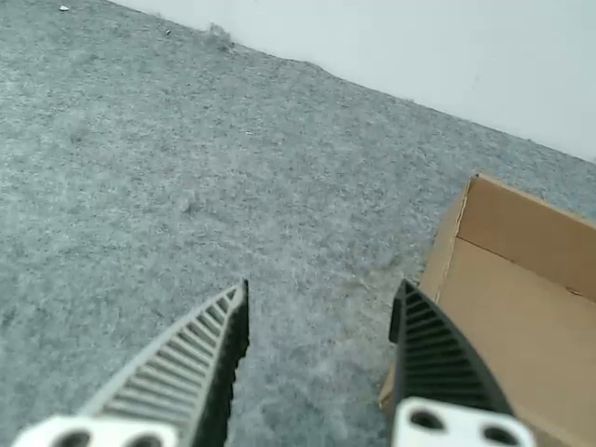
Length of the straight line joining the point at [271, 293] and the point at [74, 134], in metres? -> Best guess: 0.206 metres.
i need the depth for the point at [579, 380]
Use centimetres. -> The point at [579, 380] sits about 27.4 centimetres away.
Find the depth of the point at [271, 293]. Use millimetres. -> The depth is 271 millimetres.
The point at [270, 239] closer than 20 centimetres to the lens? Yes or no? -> no
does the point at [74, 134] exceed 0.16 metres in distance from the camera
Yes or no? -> yes
